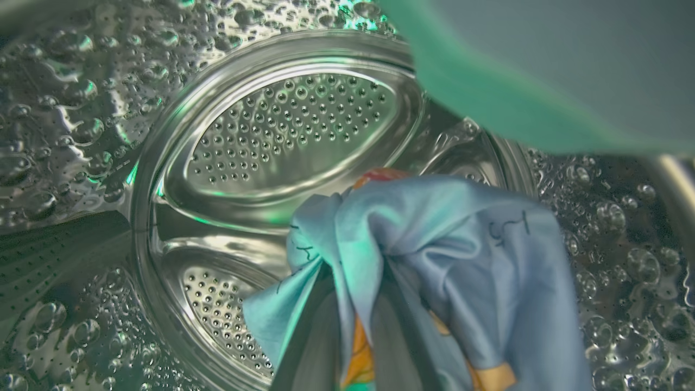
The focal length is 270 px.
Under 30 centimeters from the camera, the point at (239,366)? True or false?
false
